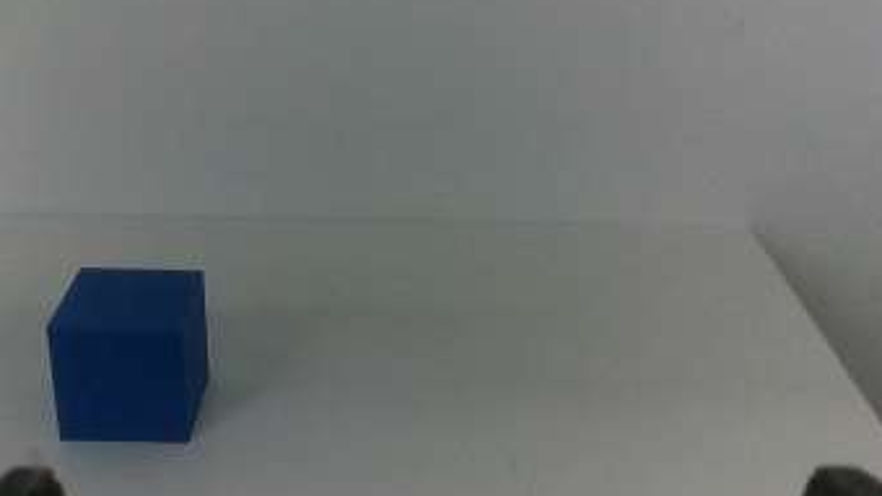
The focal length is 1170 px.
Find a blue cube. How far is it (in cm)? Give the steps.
Location: (125, 354)
Edges: (128, 268), (128, 440)
Size in the image = 440 - 268 = 172 px
Actual size ≈ 6.9 cm
Distance = focal length · actual size / size in the image = 1170 · 6.9 / 172 = 46.9 cm
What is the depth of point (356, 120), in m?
0.634
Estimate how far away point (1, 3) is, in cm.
60.9
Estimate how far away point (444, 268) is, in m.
0.606
